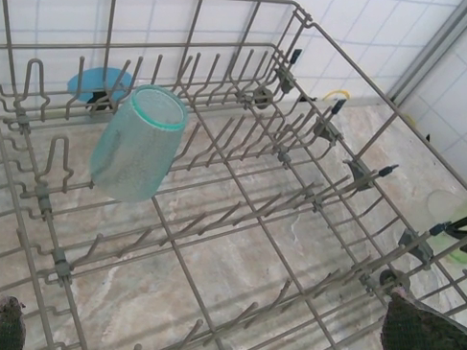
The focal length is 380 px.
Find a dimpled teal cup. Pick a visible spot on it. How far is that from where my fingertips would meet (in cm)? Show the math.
Where the fingertips would meet: pixel (204, 316), depth ≈ 9.6 cm
Dimpled teal cup: pixel (133, 155), depth ≈ 33.7 cm
Ahead = object depth − fingertip depth = 33.7 − 9.6 = 24.1 cm
Right of the fingertips ≈ -6.0 cm
Down from the fingertips ≈ -6.1 cm
Straight-line distance = √(ahead² + right² + down²) = √(24.1² + (-6.0)² + (-6.1)²) = 25.6 cm
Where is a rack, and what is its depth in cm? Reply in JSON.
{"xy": [7, 216], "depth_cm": 38.5}
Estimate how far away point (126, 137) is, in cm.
33.0
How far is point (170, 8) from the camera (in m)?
0.46
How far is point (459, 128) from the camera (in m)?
0.72
